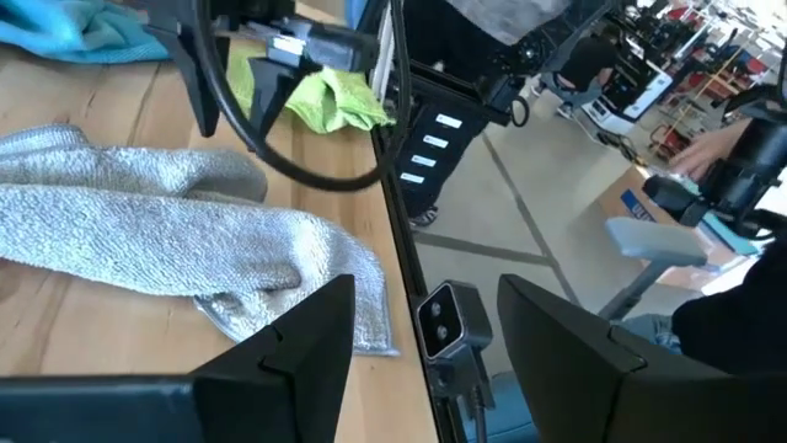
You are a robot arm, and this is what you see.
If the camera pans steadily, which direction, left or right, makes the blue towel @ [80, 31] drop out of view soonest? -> Right
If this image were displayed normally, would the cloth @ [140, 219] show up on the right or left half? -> Left
